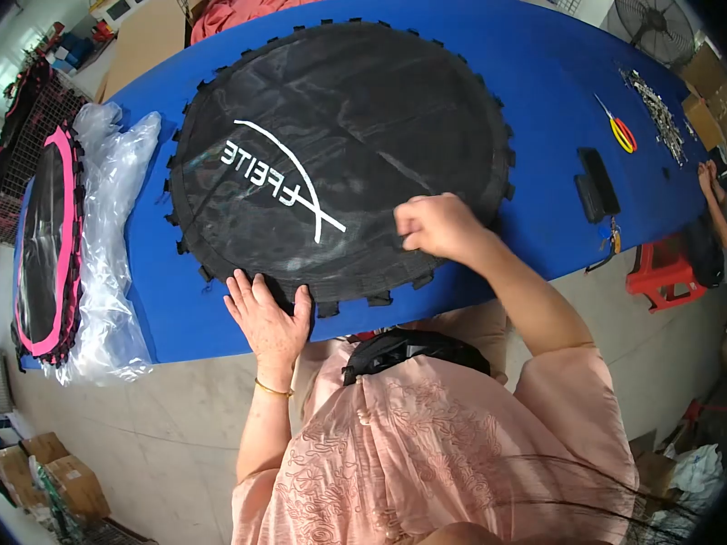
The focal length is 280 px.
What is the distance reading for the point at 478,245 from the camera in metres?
0.329

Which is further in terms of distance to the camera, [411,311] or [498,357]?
[498,357]

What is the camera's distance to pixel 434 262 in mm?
431

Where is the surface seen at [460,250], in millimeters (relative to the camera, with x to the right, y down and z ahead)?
(124, -27, 341)

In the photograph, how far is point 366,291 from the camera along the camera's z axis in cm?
43.9

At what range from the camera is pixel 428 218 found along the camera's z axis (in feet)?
1.172

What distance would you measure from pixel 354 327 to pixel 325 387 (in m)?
0.157

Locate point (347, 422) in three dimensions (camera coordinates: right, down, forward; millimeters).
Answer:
(-16, 161, 270)

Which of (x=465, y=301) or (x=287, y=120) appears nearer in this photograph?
(x=465, y=301)

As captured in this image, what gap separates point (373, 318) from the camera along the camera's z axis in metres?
0.429

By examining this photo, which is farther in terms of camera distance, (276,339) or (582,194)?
(582,194)

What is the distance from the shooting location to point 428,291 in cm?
42.6

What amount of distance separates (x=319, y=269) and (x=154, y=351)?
0.390 meters

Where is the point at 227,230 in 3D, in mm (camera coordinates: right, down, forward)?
(-246, -77, 463)

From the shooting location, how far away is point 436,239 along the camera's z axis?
35.5 cm

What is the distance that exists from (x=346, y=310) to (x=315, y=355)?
7.53 inches

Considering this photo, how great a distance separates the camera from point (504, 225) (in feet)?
1.463

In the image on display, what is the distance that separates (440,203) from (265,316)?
0.297 metres

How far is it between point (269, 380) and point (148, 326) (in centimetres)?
31.5

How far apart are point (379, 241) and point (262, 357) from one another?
0.261 meters

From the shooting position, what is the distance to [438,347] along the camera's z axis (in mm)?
406
